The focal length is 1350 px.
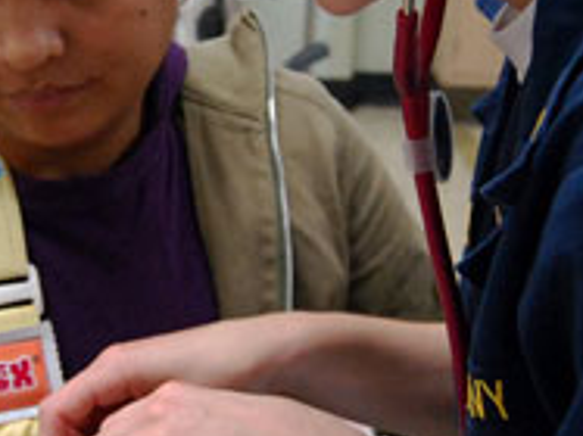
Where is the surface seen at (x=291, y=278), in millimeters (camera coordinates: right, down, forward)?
(0, 66, 1457)

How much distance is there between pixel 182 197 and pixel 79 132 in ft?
0.52

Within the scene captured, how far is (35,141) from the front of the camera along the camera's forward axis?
1372mm

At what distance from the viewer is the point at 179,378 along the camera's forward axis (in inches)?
47.2

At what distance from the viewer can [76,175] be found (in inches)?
56.2

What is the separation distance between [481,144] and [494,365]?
21 cm

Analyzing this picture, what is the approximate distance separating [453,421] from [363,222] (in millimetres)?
330

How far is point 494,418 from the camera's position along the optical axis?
827mm

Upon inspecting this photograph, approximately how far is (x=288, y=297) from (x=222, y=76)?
259 millimetres

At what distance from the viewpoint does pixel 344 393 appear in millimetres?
1247

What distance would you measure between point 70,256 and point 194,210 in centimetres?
15

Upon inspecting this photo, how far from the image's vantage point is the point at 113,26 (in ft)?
4.31

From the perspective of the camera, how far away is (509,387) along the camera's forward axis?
0.80m

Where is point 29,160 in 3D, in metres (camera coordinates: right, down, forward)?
(-0.28, -0.06, 1.42)

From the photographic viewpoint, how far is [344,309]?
1.53m

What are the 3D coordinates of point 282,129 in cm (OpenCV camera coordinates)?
(-1, -10, 148)

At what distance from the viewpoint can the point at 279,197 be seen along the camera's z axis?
1.45 meters
